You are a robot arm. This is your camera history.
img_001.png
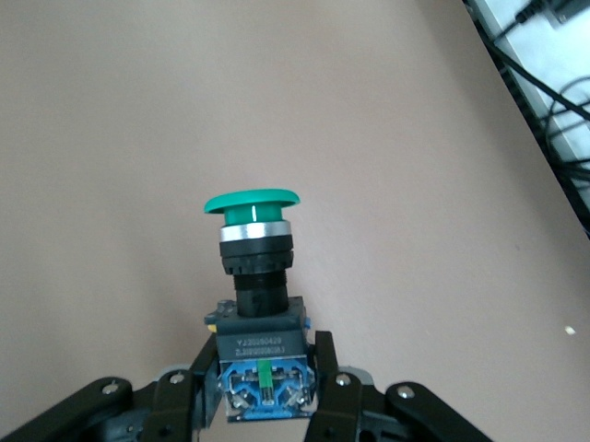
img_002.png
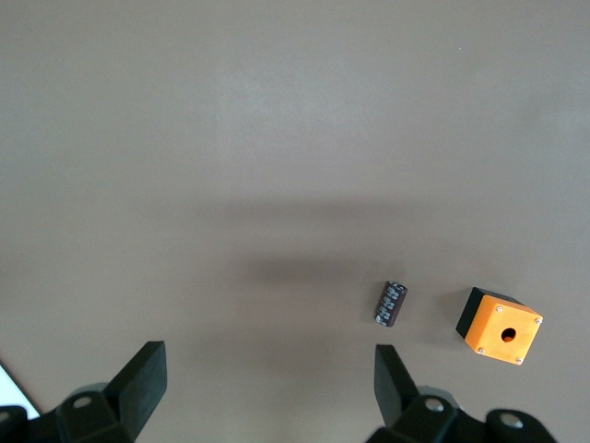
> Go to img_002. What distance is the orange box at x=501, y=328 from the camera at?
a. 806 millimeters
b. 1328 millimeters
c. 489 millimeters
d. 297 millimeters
c
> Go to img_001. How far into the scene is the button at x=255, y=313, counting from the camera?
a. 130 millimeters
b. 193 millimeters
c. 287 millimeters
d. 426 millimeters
a
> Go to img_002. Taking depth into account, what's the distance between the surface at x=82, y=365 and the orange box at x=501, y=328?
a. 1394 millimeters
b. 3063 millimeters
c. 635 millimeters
c
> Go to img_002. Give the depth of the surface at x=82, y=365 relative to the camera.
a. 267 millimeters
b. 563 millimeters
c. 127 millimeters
b
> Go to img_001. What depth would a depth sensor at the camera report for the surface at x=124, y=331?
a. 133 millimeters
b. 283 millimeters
b
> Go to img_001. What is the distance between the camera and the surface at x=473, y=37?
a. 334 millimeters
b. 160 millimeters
a
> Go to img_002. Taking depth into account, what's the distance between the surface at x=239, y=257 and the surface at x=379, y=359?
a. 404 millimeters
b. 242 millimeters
a
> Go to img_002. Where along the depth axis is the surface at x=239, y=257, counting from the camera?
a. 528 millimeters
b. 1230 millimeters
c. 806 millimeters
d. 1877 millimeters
a
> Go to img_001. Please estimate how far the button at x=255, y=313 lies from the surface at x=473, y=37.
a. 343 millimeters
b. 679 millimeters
a
